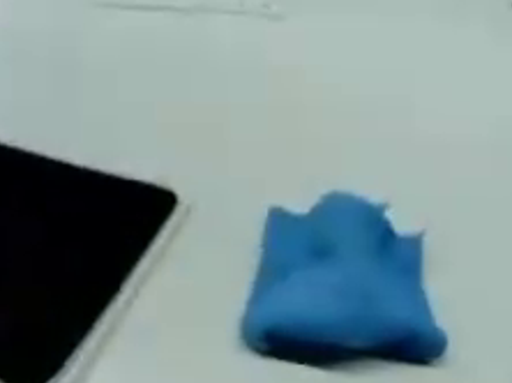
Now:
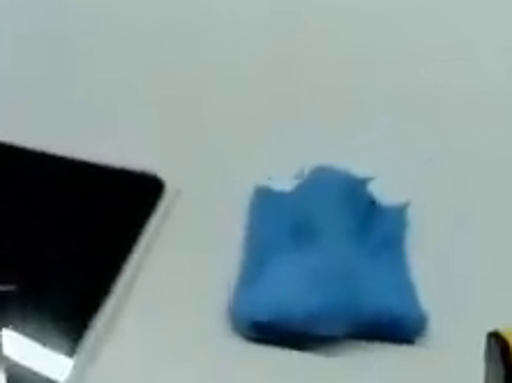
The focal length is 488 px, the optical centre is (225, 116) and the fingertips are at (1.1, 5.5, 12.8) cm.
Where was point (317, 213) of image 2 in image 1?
[335, 233]
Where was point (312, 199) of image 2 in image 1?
[330, 220]
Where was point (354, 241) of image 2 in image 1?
[374, 259]
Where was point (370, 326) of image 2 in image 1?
[389, 341]
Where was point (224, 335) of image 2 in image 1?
[234, 349]
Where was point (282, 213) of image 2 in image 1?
[299, 232]
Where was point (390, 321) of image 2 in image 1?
[410, 338]
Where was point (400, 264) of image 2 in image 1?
[417, 288]
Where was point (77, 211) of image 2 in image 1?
[83, 216]
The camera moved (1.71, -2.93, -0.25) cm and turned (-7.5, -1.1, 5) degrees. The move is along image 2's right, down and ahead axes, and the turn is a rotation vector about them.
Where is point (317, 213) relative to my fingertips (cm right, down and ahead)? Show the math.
In image 1: (335, 233)
Lens distortion: small
With the camera's turn undone = (335, 233) rotated by (7.5, 1.1, -5) degrees = (349, 157)
Parallax in y = 157 - 213 = -56 px
Pixels from centre = 157 - 116 = 41 px
Depth = (focal length × move down - pixels from centre × move ahead) / parallax = (488 × (-2.93) - 41 × (-0.25)) / (-56) = (-1429.84 - (-10.25)) / (-56) = -1419.59 / (-56) = 25.3 cm
Right of the camera ≈ 4.9 cm
Down from the camera ≈ 5.2 cm
Offset = (right, down, depth) - fingertips = (4.9, 5.2, 25.3) - (1.1, 5.5, 12.8) = (3.8, -0.3, 12.5) cm
Between the fingers? no
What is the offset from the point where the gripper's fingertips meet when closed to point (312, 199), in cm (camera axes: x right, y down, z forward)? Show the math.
In image 1: (330, 220)
Lens distortion: small
With the camera's turn undone = (330, 220) rotated by (7.5, 1.1, -5) degrees = (344, 145)
Parallax in y = 145 - 199 = -54 px
Pixels from centre = 145 - 116 = 29 px
Depth = (focal length × move down - pixels from centre × move ahead) / parallax = (488 × (-2.93) - 29 × (-0.25)) / (-54) = (-1429.84 - (-7.25)) / (-54) = -1422.59 / (-54) = 26.3 cm
Right of the camera ≈ 4.8 cm
Down from the camera ≈ 4.6 cm
Offset = (right, down, depth) - fingertips = (4.8, 4.6, 26.3) - (1.1, 5.5, 12.8) = (3.7, -0.9, 13.5) cm
Between the fingers? no
